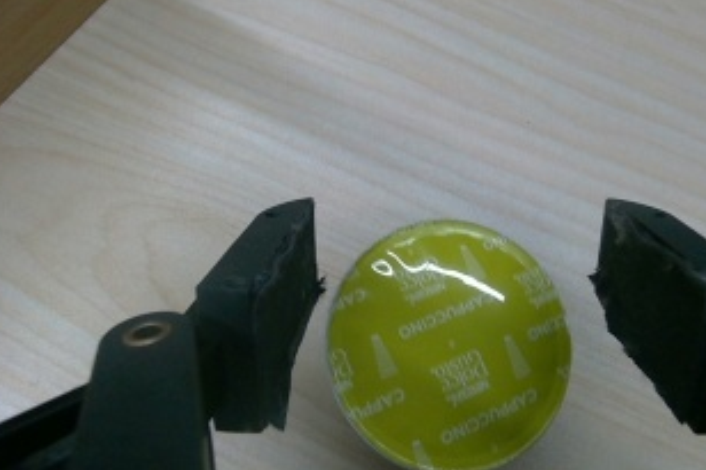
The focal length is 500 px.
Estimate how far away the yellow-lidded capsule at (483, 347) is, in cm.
10.7
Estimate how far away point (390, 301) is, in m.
0.105
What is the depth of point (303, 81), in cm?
16.9
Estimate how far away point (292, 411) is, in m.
0.127
